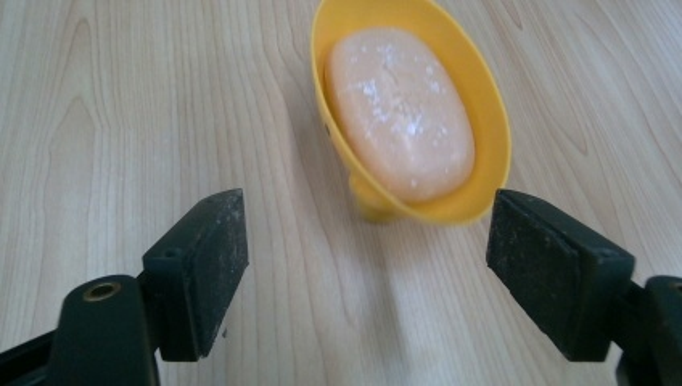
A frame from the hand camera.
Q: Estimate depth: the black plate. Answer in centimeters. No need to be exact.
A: I don't see the black plate anywhere in the frame.
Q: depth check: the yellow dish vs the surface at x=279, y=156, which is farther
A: the surface at x=279, y=156
